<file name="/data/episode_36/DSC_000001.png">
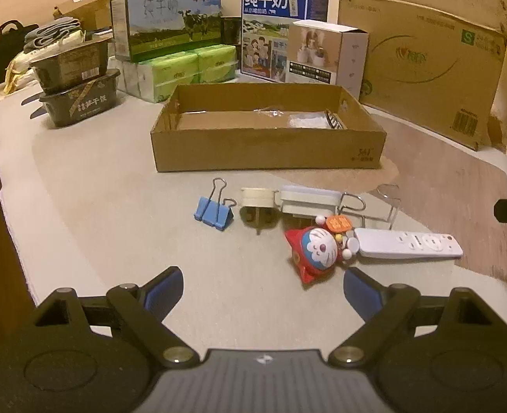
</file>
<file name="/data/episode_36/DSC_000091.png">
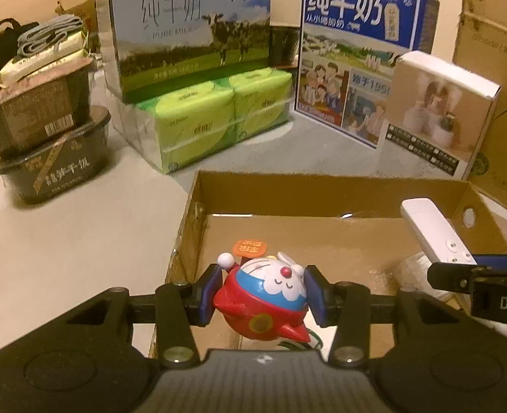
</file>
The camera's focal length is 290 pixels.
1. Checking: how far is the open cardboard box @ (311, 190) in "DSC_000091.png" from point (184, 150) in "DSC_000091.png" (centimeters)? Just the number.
18.8
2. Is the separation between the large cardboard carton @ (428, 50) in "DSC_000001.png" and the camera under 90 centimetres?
Yes.
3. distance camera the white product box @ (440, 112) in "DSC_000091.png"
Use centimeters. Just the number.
27.5
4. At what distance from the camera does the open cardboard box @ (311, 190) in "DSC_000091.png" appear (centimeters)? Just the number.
30.6
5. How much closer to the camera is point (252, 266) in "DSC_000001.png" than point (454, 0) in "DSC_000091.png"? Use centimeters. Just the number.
30.8
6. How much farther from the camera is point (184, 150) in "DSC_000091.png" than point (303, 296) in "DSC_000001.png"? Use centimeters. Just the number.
13.5
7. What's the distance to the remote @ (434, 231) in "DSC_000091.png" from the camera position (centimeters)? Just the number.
18.1
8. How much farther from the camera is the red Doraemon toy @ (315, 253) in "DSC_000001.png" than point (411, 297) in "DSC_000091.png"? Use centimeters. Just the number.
16.5
